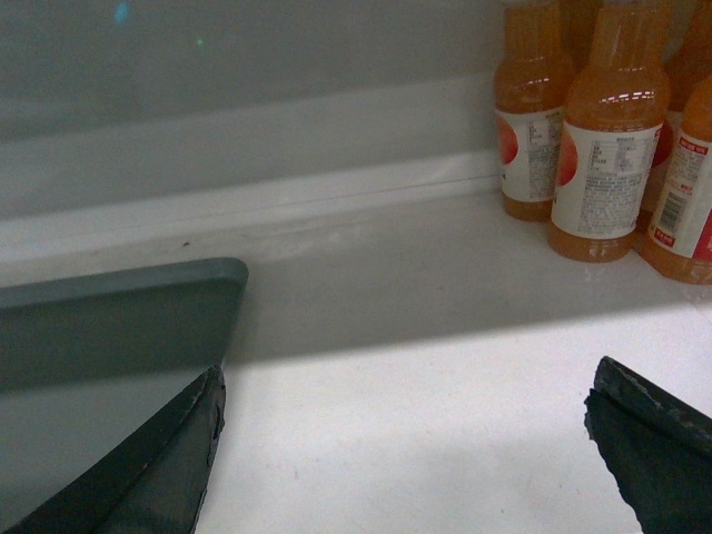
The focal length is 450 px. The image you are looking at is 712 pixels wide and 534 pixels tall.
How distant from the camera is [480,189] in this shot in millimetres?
467

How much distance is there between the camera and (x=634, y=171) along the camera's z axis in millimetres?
304

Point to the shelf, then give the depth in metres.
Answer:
[424, 357], 0.293 metres

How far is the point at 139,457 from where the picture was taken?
70 millimetres

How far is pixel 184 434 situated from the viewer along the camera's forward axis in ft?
0.255

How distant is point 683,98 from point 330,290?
0.285 metres

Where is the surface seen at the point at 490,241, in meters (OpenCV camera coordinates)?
(0.112, -0.030, 0.395)

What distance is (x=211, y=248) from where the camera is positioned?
1.460ft

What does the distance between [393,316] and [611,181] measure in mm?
180

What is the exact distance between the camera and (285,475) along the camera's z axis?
0.236 metres

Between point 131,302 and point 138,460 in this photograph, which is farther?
point 131,302

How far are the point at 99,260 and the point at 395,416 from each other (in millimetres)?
364

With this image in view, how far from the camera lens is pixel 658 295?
31.5 cm

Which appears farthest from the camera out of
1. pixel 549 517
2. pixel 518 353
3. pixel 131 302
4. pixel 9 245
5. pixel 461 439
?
pixel 9 245

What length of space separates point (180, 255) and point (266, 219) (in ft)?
0.304

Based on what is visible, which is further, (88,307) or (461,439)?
(88,307)

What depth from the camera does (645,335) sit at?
0.941 ft

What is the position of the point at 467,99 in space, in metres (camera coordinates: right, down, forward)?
(0.098, -0.165, 0.416)
